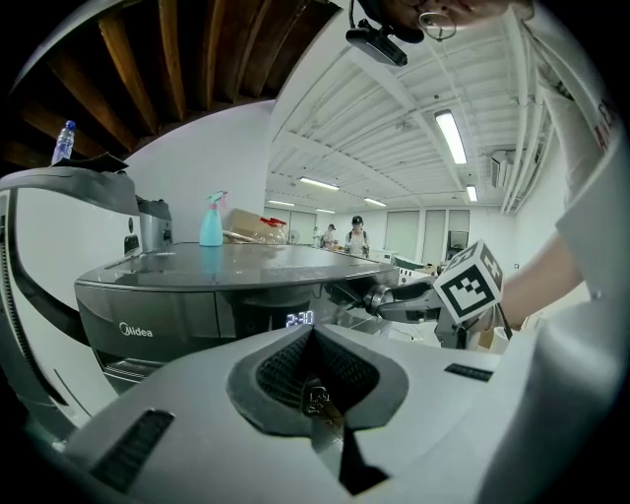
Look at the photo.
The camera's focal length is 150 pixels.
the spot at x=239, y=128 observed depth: 4.1 feet
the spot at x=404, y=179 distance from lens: 10.9 feet
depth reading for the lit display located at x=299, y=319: 0.6 feet
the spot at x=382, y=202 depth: 14.7 feet
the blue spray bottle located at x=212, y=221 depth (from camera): 1.5 feet
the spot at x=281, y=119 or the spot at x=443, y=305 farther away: the spot at x=281, y=119
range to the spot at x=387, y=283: 1.0 feet
